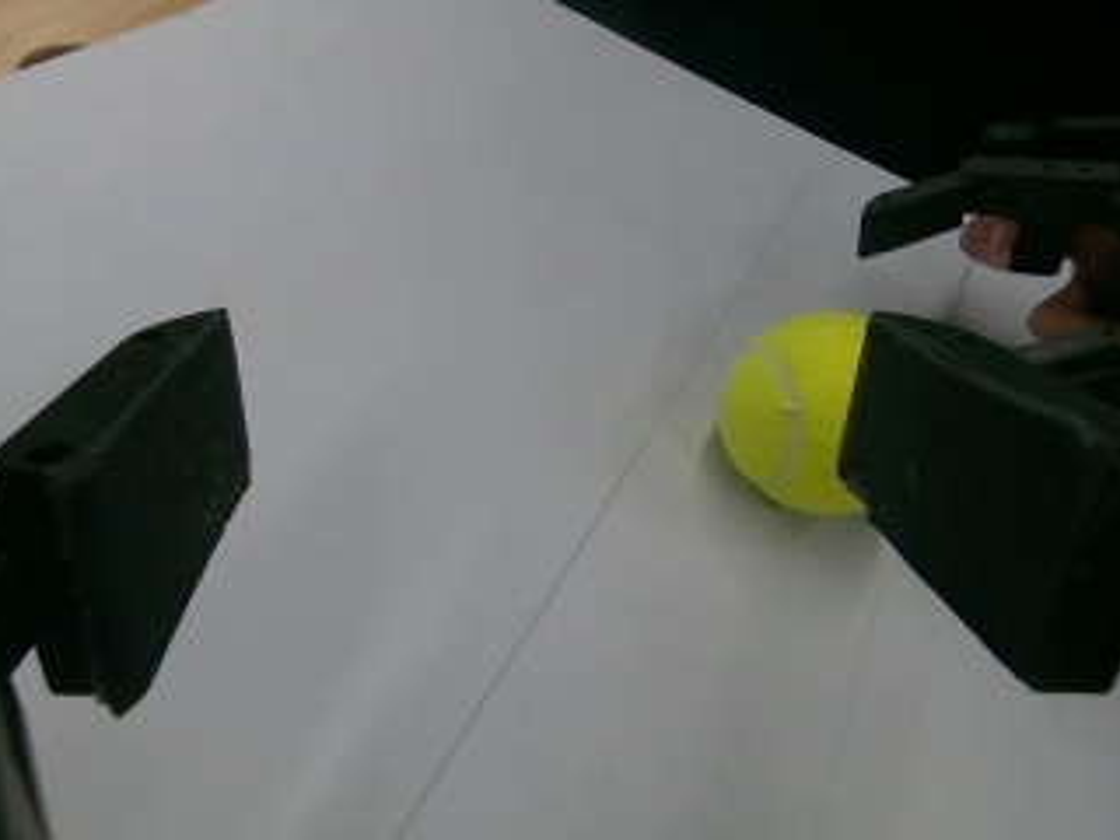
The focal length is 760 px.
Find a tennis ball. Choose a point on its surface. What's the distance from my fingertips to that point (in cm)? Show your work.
Where the fingertips would meet: pixel (529, 387), depth: about 10.8 cm
Tennis ball: pixel (789, 383), depth: about 22.8 cm
Ahead = object depth - fingertip depth = 22.8 - 10.8 = 12.0 cm
Right of the fingertips: about 8.3 cm
Down from the fingertips: about -0.7 cm
Total distance = sqrt(ahead^2 + right^2 + down^2) = sqrt(12.0^2 + 8.3^2 + (-0.7)^2) = 14.6 cm
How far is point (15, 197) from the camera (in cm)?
27.1
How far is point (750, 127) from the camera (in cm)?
44.3
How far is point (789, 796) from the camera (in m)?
0.204
